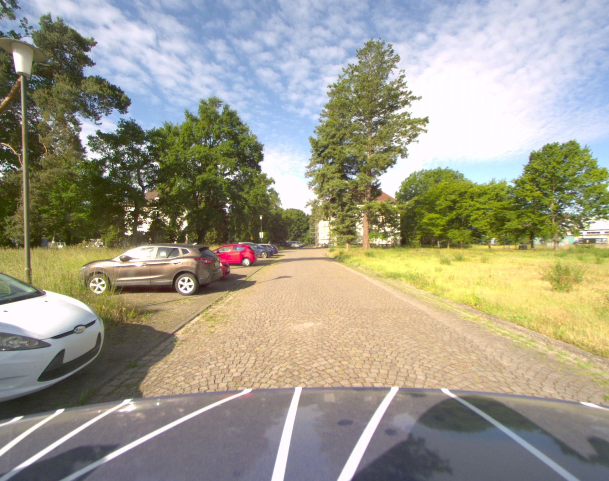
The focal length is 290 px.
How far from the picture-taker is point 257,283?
38.8 ft

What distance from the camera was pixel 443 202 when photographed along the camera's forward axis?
44.0m

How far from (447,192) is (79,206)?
196ft

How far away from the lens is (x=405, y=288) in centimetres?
1010

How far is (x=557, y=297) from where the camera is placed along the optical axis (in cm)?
804

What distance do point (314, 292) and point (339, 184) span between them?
32.2 m

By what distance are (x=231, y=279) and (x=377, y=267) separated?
7889 millimetres

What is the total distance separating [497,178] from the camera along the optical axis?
40.8 m

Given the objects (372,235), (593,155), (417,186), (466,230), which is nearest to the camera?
(593,155)

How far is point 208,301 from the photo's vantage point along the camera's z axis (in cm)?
842

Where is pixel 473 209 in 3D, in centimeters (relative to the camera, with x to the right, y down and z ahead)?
(2406, -432, 4142)

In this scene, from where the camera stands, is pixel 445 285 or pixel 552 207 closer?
pixel 445 285

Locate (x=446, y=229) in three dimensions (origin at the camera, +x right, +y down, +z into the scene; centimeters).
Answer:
(2354, -185, 4806)

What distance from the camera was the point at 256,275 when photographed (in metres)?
15.1

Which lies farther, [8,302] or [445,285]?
[445,285]

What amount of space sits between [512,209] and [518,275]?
27.0 m

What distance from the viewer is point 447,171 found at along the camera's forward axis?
61.2 metres

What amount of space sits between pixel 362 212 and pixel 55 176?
124 ft

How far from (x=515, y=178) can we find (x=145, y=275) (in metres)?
40.3

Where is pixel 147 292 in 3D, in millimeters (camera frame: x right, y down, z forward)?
(-5439, 1813, 9695)

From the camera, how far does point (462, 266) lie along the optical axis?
58.1 feet

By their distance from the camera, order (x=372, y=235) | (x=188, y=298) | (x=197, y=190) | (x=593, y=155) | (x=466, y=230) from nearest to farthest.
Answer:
1. (x=188, y=298)
2. (x=593, y=155)
3. (x=372, y=235)
4. (x=466, y=230)
5. (x=197, y=190)

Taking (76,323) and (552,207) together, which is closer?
(76,323)
